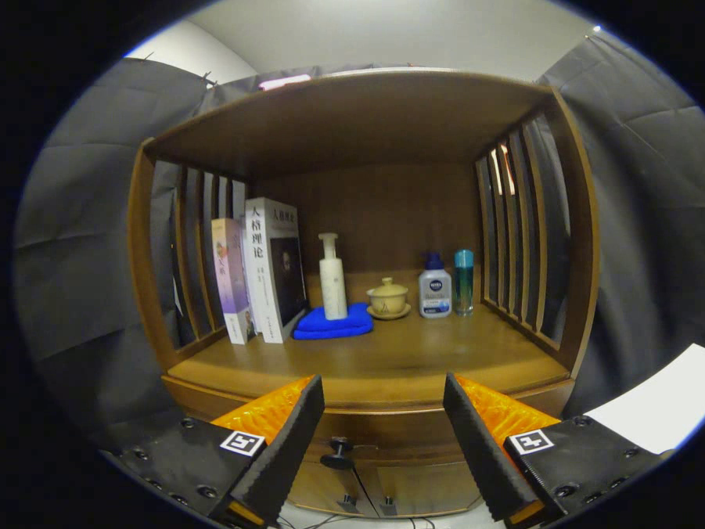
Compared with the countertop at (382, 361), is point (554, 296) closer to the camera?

no

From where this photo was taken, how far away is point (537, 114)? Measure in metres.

0.218 metres

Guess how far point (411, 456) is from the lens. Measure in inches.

8.3 inches

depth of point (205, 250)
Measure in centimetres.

41.7 centimetres

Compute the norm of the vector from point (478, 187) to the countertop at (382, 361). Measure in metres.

0.457 metres

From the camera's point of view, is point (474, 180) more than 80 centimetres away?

no

